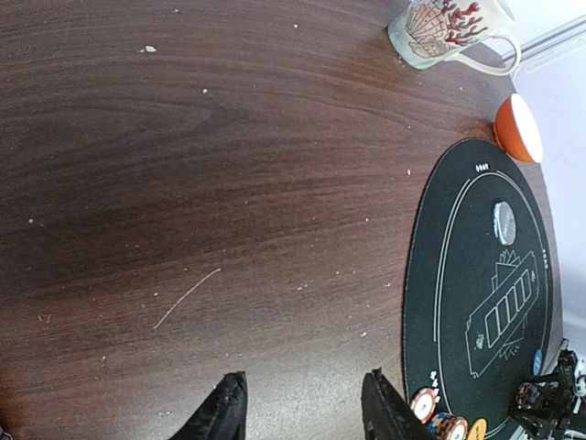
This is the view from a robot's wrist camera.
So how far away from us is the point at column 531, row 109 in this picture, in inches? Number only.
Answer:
22.5
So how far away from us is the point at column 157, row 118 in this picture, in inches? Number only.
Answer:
7.0
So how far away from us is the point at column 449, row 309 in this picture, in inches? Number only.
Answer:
11.3
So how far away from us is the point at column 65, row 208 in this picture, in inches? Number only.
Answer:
5.7
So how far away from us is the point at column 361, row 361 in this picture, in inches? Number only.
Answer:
8.9
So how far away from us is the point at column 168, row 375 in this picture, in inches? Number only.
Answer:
6.3
